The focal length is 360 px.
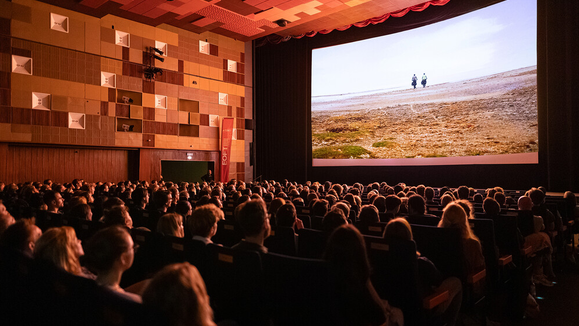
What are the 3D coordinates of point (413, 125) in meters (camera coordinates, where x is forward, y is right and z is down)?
(14.32, 4.89, -1.49)

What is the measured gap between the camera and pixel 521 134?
38.9ft

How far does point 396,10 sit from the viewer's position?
13992mm

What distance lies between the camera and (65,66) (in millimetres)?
12824

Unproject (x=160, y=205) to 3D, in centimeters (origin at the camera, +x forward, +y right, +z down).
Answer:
(507, -180, 59)

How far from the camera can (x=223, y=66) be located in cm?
1730

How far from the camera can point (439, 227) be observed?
282 centimetres

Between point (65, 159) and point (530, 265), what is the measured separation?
1433cm

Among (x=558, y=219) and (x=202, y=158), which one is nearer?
(x=558, y=219)

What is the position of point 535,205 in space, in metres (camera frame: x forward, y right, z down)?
(4.92, 3.35, 0.58)

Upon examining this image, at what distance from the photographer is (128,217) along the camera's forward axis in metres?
3.36

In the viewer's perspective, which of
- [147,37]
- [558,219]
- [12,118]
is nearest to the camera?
[558,219]

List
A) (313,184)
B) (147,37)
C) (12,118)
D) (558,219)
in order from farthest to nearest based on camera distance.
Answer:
1. (147,37)
2. (12,118)
3. (313,184)
4. (558,219)

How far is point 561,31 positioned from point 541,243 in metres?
9.80

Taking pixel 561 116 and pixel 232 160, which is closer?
pixel 561 116

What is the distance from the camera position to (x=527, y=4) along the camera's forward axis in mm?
11536

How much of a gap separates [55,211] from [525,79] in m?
13.1

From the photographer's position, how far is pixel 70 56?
12917mm

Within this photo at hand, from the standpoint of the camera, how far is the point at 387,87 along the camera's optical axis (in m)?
14.9

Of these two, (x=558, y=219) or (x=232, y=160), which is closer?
(x=558, y=219)

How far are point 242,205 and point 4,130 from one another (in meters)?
12.6

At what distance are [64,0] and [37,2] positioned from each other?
0.88 m

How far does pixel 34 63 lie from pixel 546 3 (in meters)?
16.5
